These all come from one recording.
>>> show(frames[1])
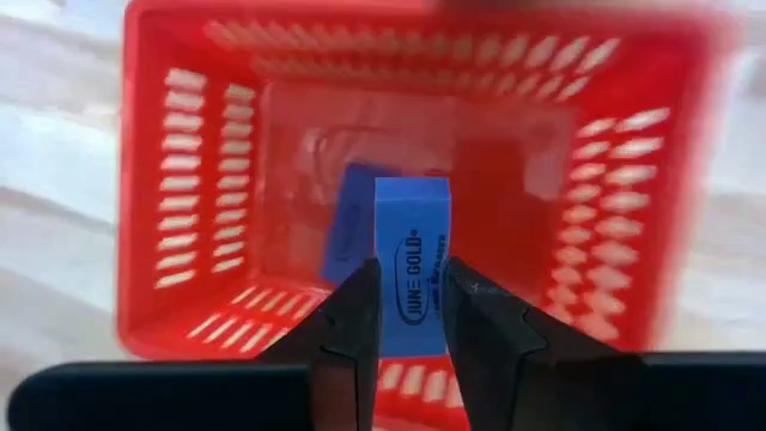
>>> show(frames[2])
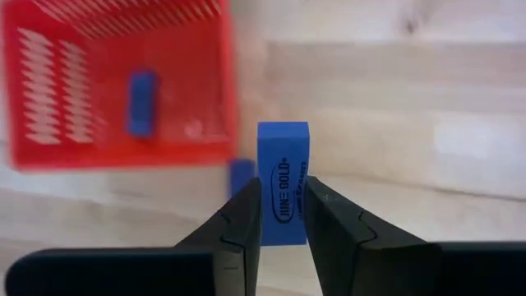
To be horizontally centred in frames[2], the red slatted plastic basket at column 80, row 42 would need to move right.
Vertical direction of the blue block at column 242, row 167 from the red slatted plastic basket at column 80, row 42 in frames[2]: down
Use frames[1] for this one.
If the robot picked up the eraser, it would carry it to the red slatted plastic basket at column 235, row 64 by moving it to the left in the frame.
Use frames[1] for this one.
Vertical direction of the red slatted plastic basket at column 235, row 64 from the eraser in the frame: up
